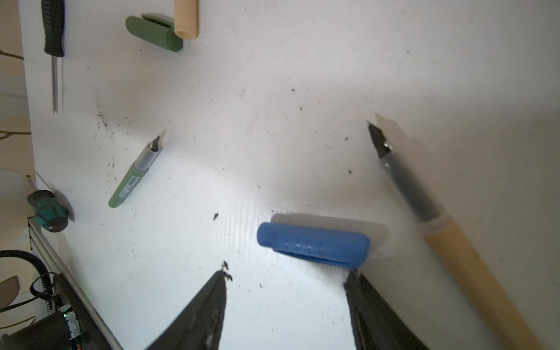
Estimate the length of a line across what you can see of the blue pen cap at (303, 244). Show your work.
Real size: about 5.7 cm
Edges: (257, 239), (368, 252)
Apparent size = sqrt((368 - 257)^2 + (252 - 239)^2) = 112 px
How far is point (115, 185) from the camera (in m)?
0.216
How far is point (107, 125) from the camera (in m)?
0.211
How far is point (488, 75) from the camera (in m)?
0.066
